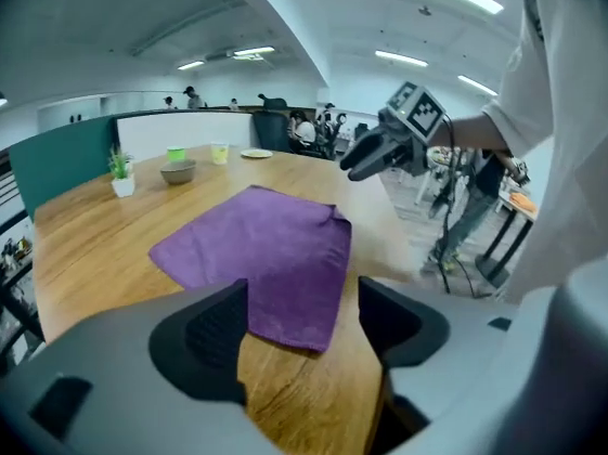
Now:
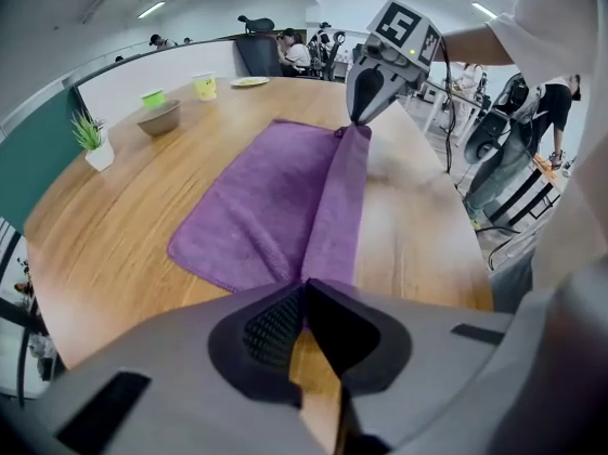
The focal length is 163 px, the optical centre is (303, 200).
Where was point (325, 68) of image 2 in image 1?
[328, 144]
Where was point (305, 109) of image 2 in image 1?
[292, 183]
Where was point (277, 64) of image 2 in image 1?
[286, 138]
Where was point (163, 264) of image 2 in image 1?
[156, 274]
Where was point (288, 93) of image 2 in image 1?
[284, 168]
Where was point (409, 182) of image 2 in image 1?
[362, 245]
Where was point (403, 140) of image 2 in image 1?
[370, 211]
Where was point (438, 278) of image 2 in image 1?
hidden
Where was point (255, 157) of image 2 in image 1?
[241, 217]
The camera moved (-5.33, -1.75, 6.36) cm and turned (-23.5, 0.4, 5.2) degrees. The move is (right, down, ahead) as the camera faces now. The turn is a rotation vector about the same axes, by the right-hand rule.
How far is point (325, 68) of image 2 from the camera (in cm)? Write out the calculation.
Same point in image 1: (328, 144)
Lens distortion: too large to triangulate
Estimated depth ≈ 187.7 cm
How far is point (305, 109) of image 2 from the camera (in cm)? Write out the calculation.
Same point in image 1: (292, 183)
Lens distortion: too large to triangulate
Estimated depth ≈ 36.6 cm
